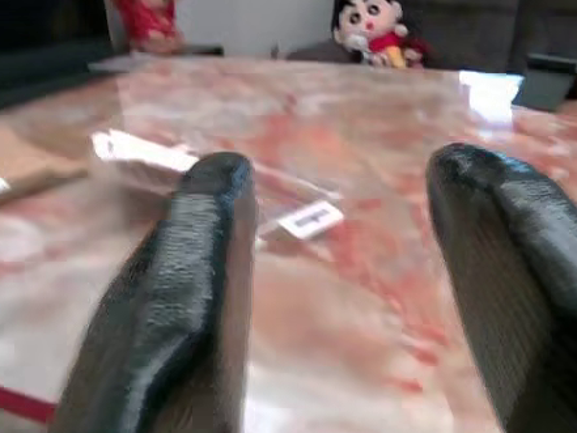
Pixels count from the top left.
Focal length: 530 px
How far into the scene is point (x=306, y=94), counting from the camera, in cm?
Maybe 79.3 cm.
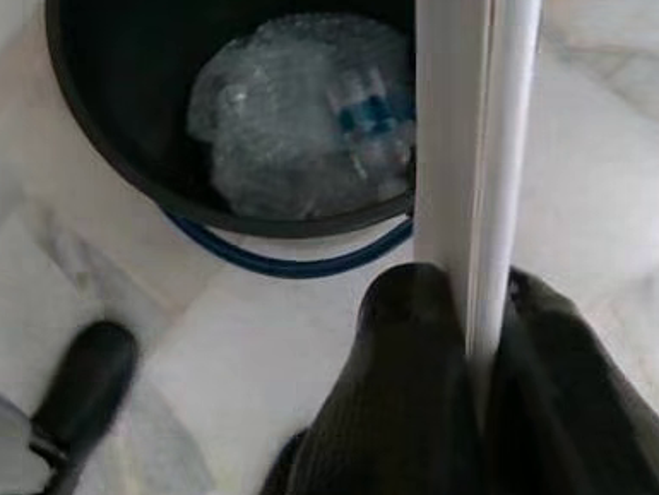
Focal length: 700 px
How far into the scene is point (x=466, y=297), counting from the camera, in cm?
Maybe 7.3 cm.
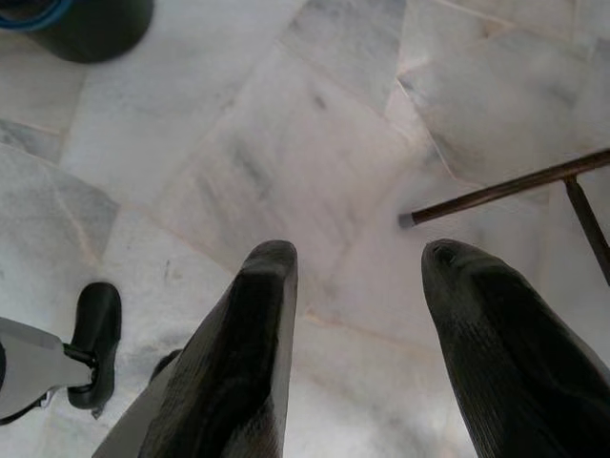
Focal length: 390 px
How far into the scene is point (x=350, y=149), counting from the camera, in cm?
Maybe 67.7 cm.
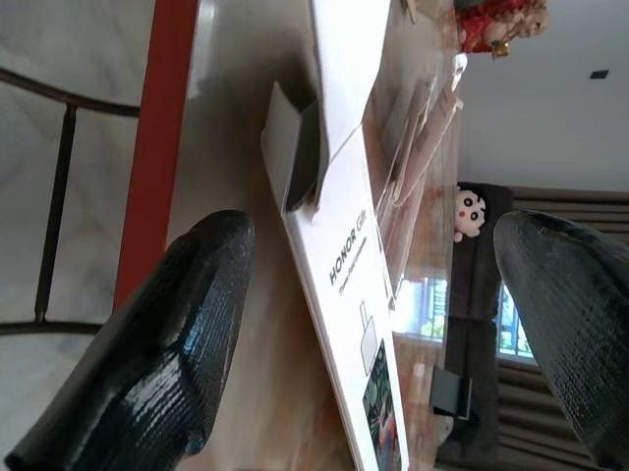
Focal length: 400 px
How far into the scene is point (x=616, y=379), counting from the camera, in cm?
Maybe 6.3 cm.
